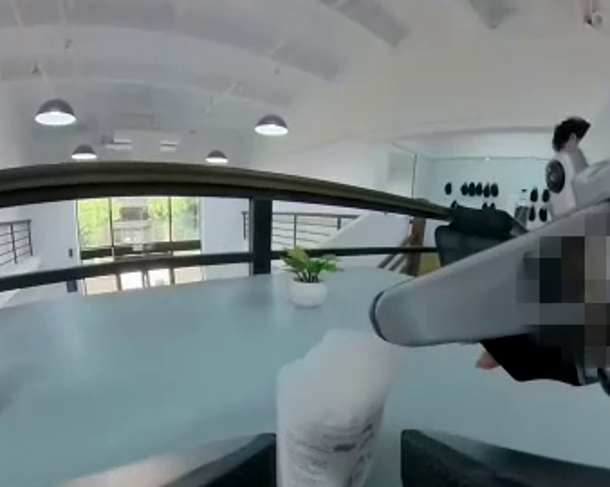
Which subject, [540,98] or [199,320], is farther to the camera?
[540,98]

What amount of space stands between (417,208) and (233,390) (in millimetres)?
1195

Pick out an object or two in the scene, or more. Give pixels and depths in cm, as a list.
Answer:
- container (334, 419): 9.3 cm

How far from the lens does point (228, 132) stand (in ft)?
20.854

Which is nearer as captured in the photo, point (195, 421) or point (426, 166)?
point (195, 421)

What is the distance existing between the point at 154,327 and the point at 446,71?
4371mm

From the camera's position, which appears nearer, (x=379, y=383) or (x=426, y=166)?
(x=379, y=383)

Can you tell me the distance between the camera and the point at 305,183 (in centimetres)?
85.0

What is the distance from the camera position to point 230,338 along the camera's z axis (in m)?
0.318

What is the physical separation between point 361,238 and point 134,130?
17.826ft

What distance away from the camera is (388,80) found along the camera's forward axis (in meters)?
3.951

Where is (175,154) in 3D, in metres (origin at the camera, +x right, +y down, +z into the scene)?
(-2.993, -2.145, 6.236)

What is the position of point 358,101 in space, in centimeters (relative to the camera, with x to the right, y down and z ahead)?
(82.8, -238.9, 440.6)

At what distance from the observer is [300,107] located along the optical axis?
5471 millimetres

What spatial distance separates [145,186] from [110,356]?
0.455m

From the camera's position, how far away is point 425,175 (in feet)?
17.393

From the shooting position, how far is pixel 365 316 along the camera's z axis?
0.409 metres

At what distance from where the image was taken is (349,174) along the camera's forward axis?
4.815 metres
